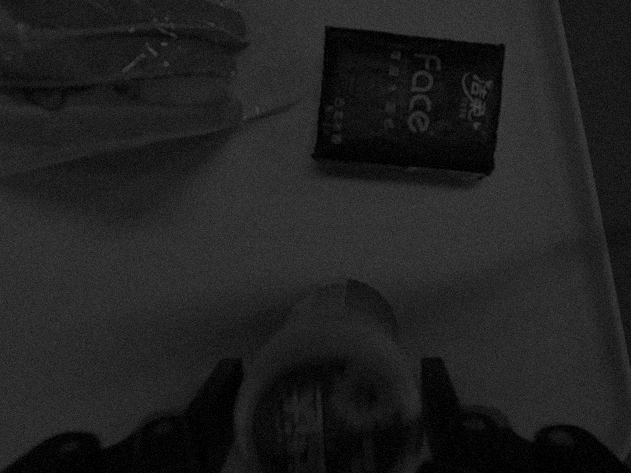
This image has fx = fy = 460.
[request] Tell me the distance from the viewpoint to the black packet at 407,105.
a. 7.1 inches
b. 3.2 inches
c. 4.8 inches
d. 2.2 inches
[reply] a.
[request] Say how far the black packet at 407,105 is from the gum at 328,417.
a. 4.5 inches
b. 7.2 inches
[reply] a.
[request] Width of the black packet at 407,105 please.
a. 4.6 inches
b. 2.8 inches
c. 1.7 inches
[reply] b.
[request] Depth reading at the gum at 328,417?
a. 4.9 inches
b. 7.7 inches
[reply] a.
